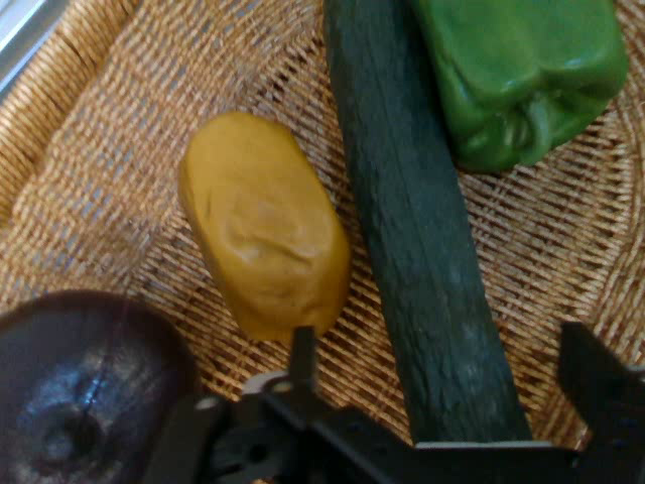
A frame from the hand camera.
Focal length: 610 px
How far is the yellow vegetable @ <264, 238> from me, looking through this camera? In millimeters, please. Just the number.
208
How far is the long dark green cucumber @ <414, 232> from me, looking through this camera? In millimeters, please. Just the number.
203
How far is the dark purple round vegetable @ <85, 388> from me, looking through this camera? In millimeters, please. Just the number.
194
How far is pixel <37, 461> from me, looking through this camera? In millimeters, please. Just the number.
185
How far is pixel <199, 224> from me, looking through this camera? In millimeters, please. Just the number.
213
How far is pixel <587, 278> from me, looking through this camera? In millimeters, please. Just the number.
245
